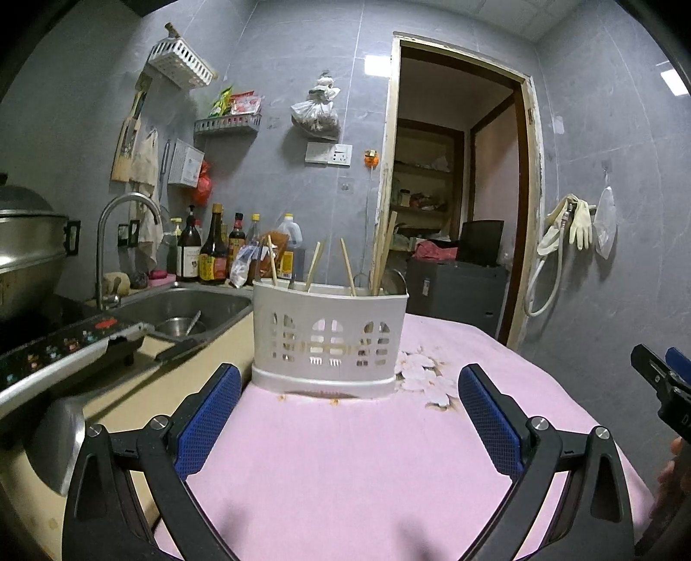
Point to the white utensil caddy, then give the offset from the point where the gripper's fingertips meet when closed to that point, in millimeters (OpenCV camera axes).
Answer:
[328, 341], offset (-20, 21, 159)

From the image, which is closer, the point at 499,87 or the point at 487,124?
the point at 499,87

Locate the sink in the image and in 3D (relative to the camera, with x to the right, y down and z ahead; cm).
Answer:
(194, 302), at (-47.2, 3.5, 72.6)

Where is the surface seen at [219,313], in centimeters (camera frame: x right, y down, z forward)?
(-38.4, 6.8, 73.3)

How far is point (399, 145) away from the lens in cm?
210.4

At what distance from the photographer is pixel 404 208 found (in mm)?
2164

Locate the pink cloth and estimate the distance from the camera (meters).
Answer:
(346, 466), 0.190 meters

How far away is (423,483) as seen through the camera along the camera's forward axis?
0.563 ft

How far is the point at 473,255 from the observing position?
1.621m

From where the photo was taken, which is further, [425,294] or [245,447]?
[425,294]

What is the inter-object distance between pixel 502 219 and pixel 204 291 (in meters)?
1.667

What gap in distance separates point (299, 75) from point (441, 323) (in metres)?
1.100

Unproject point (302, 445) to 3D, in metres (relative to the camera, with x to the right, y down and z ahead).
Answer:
(-0.041, 0.142, 0.212)

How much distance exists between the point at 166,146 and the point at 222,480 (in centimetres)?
95.9

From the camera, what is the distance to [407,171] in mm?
2152

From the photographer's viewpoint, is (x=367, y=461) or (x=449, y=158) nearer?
(x=367, y=461)

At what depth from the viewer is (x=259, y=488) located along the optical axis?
15.1 centimetres

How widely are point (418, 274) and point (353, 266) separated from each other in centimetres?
74.0

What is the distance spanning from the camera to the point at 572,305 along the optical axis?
80.3 cm

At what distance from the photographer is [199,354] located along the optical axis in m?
0.338
